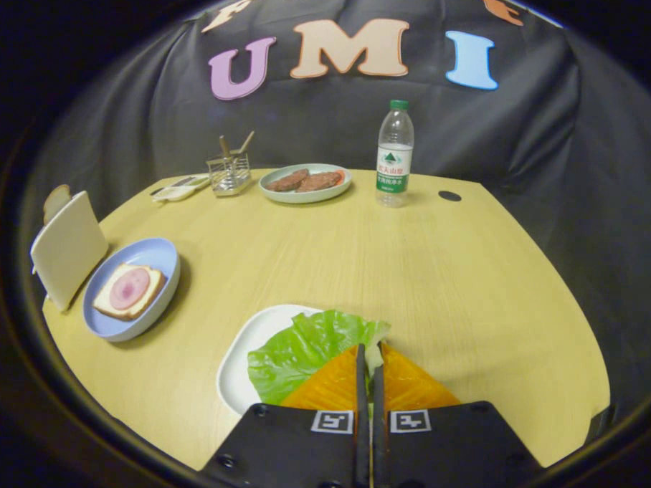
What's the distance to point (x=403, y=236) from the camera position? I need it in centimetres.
36 cm
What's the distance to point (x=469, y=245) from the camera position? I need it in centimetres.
33 cm
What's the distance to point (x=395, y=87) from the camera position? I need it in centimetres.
56 cm
